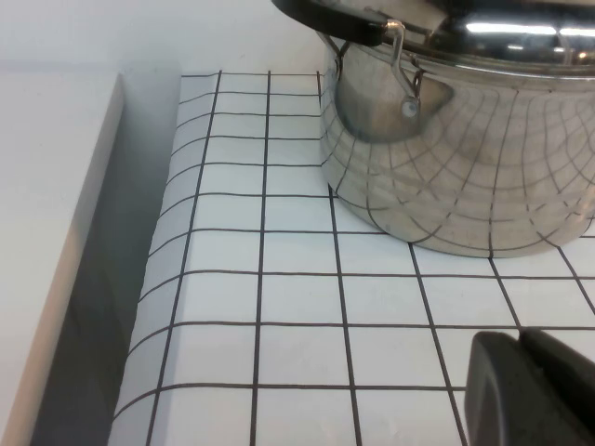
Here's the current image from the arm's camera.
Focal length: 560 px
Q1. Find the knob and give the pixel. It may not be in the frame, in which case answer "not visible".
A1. not visible

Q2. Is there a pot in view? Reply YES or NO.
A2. YES

